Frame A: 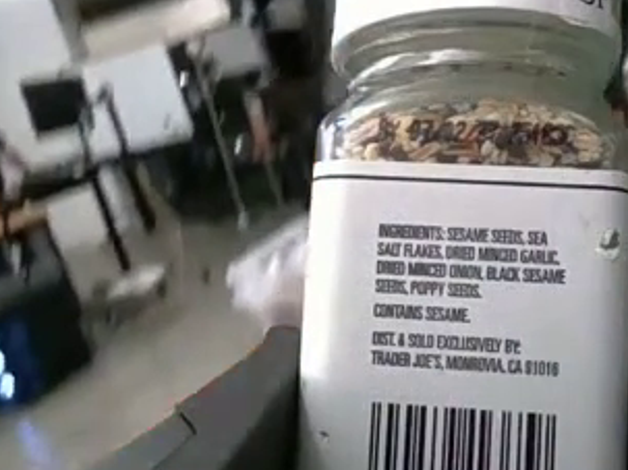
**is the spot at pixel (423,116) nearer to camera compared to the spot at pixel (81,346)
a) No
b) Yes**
b)

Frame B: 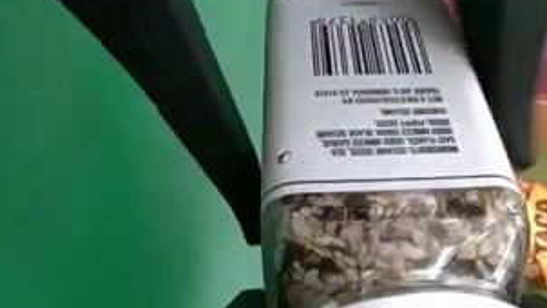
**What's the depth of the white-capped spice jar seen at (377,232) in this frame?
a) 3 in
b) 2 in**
a)

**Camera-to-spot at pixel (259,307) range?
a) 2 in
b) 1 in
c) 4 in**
c)

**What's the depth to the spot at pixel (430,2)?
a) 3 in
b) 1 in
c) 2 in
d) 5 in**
d)

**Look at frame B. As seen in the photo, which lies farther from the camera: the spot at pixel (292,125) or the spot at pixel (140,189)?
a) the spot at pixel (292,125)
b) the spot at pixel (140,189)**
b)

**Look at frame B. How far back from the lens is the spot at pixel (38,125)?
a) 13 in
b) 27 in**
a)

